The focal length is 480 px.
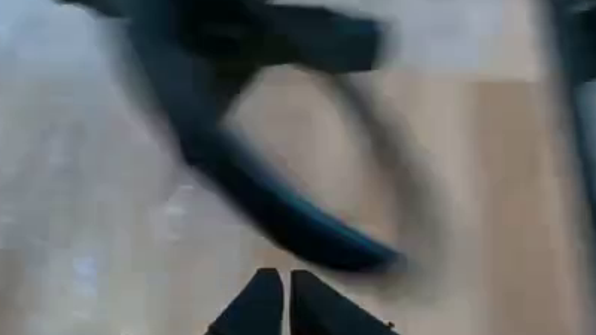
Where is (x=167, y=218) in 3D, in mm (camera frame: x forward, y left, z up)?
(273, 76, -29)

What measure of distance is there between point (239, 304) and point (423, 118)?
9.61 inches

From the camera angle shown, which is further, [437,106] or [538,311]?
[437,106]

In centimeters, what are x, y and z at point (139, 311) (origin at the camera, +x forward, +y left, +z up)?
(24.0, 8.3, -7.5)

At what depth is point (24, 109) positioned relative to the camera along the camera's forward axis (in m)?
0.332

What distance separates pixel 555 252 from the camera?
0.251 meters

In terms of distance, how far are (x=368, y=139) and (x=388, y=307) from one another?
0.344 ft

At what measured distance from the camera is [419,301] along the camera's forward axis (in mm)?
238

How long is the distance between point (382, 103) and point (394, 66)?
0.034 metres

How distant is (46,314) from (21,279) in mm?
30

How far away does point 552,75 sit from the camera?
0.319 meters

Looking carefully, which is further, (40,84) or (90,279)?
(40,84)

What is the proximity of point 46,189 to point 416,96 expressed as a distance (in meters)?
0.240

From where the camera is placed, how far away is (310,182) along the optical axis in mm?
283

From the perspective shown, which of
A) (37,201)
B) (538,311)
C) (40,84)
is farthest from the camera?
(40,84)

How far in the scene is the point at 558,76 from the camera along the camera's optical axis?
319 mm

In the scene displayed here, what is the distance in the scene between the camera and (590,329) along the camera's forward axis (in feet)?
0.748

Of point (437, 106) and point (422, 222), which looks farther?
point (437, 106)

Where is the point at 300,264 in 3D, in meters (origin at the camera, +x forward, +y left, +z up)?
(0.253, -0.001, -0.051)

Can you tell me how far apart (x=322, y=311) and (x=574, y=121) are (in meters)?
0.271

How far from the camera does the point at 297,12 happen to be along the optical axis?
0.198 metres

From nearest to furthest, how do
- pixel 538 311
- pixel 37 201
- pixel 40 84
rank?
pixel 538 311, pixel 37 201, pixel 40 84

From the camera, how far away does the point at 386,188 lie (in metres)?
0.277
